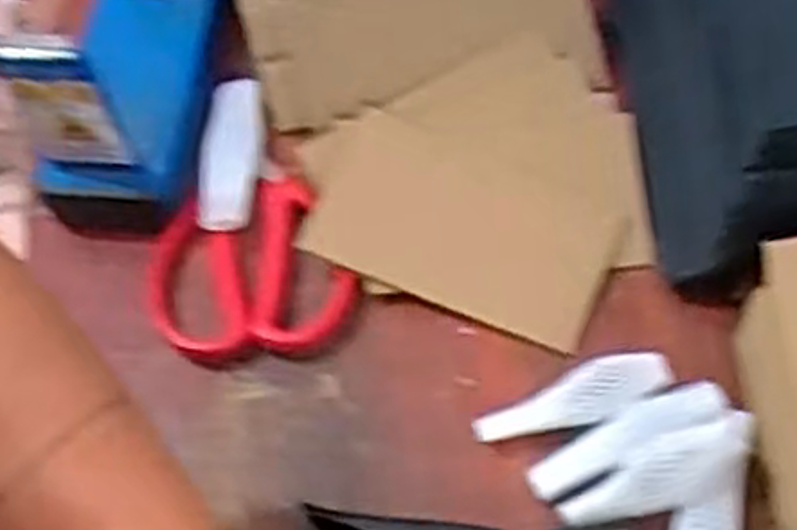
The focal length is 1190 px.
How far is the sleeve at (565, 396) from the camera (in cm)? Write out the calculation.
Edges: (486, 443), (663, 355)
True span: about 9.0 cm
Apparent span = sqrt((663 - 486)^2 + (443 - 355)^2) = 198 px
Distance from the camera = focal length * true span / apparent span = 1190 * 9.0 / 198 = 54.1 cm
